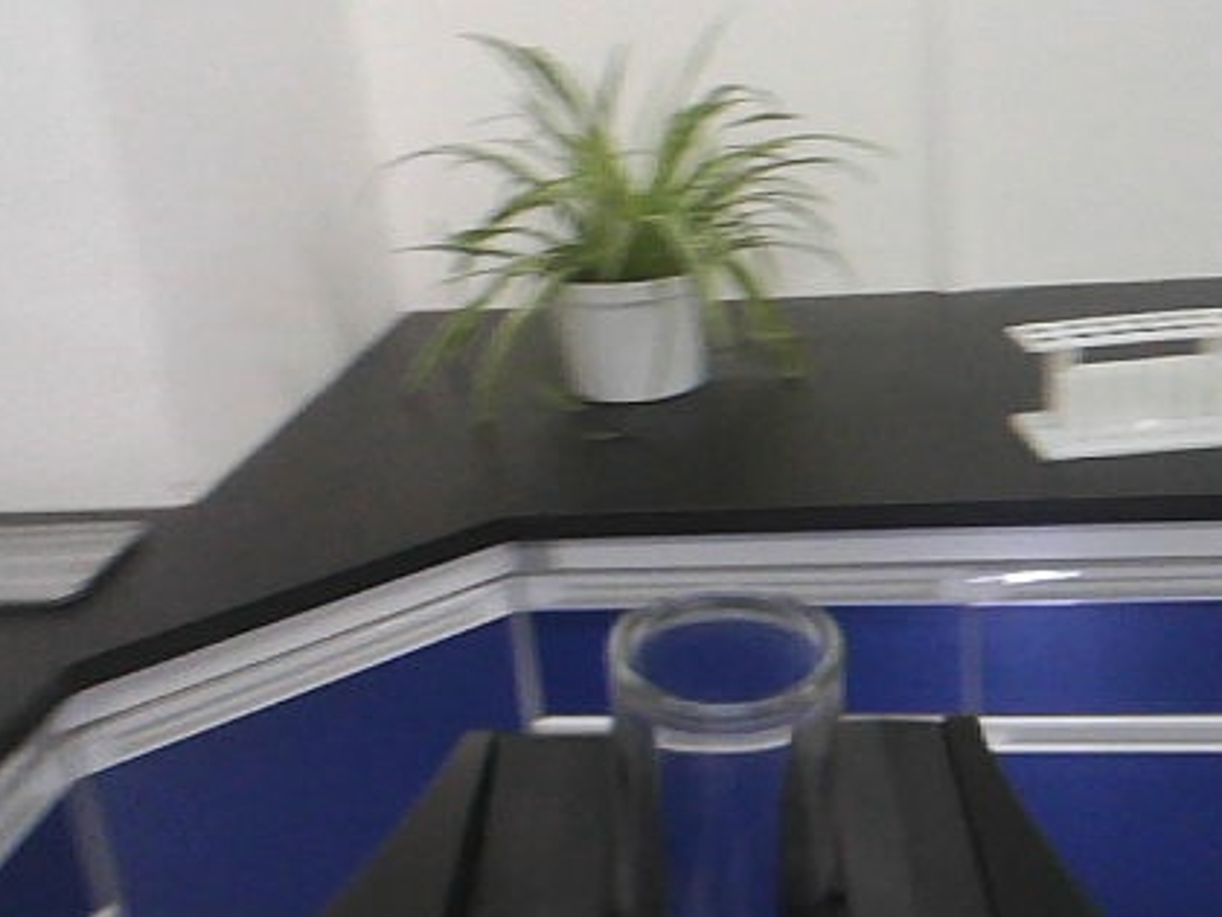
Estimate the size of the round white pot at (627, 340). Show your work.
Real size ≈ 14.3 cm
Endpoints: (561, 345), (703, 336)
Apparent size = √((703 − 561)² + (345 − 336)²) = 142 px
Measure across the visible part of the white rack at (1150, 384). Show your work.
Real size ≈ 11.5 cm
Endpoints: (1145, 315), (1156, 449)
Apparent size = √((1156 − 1145)² + (449 − 315)²) = 134 px
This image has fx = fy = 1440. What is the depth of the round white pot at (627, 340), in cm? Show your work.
Distance = focal length × real size / apparent size = 1440 × 14.3 / 142 = 145.0 cm
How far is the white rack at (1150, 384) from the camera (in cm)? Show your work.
Distance = focal length × real size / apparent size = 1440 × 11.5 / 134 = 123.6 cm
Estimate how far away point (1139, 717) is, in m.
1.212
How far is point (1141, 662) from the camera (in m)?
1.195
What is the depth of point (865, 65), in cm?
171.3
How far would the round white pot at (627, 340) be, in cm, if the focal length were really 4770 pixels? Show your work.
Distance = focal length × real size / apparent size = 4770 × 14.3 / 142 = 480.4 cm
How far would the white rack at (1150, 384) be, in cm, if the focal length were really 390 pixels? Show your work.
Distance = focal length × real size / apparent size = 390 × 11.5 / 134 = 33.5 cm
